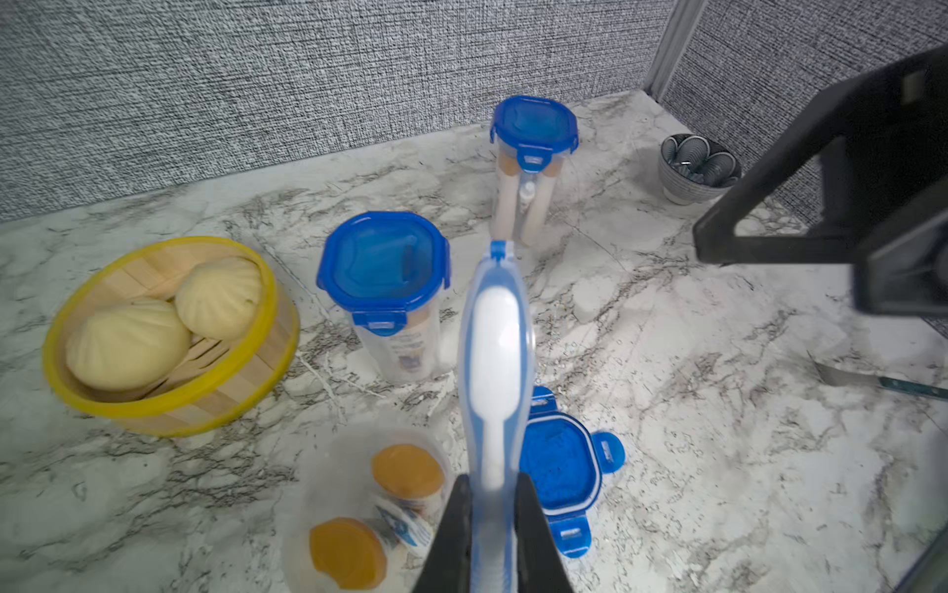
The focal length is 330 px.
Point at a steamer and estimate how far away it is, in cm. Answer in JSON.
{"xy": [153, 410], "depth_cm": 24.0}
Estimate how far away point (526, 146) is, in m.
0.304
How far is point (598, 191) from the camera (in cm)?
49.3
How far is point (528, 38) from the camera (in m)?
0.535
